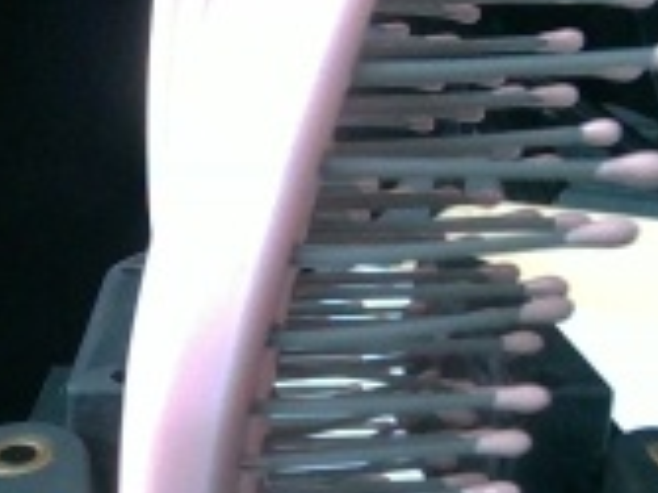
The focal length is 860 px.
lens-to-brush at (230, 293) distance = 63 millimeters
lens-to-pixel (612, 364) distance = 423 millimeters
lens-to-pixel (45, 171) distance = 1089 millimeters
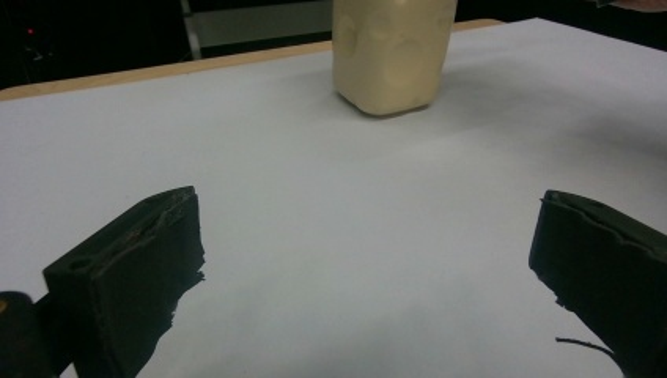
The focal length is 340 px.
lens-to-cup at (394, 54) distance = 267 millimeters
lens-to-pixel (244, 95) distance = 341 millimeters
lens-to-pixel (589, 189) distance = 237 millimeters
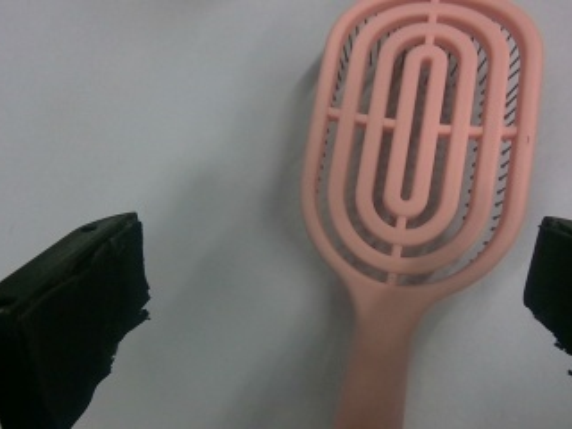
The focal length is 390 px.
lens-to-brush at (420, 179) distance = 128 millimeters
lens-to-pixel (299, 269) distance = 166 millimeters
lens-to-pixel (322, 134) distance = 133 millimeters
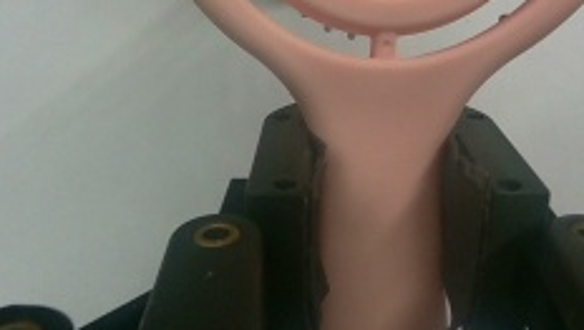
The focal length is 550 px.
lens-to-pixel (99, 308) distance = 205 millimeters
lens-to-pink hairbrush handle at (381, 245) distance = 86 millimeters
lens-to-pixel (398, 308) distance = 89 millimeters
